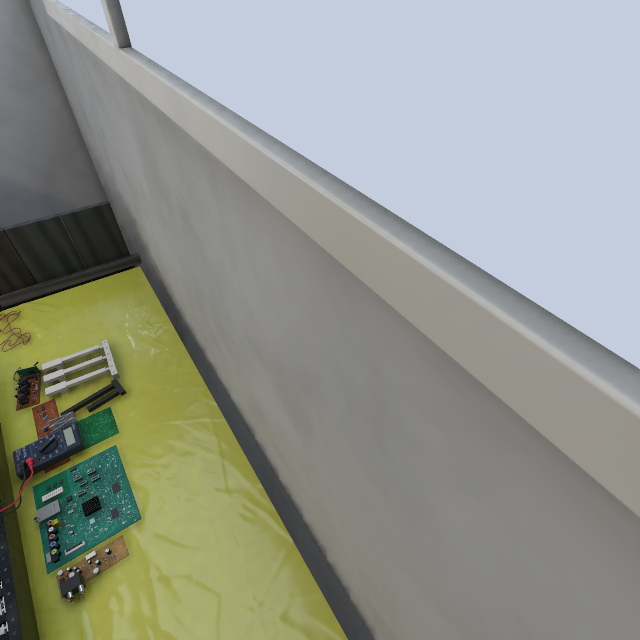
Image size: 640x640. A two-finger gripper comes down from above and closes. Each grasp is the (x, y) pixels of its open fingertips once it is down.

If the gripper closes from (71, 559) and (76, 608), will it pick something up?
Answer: Yes

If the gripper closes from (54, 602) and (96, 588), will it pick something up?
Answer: Yes

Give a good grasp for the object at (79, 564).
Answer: [[73, 556], [82, 606]]

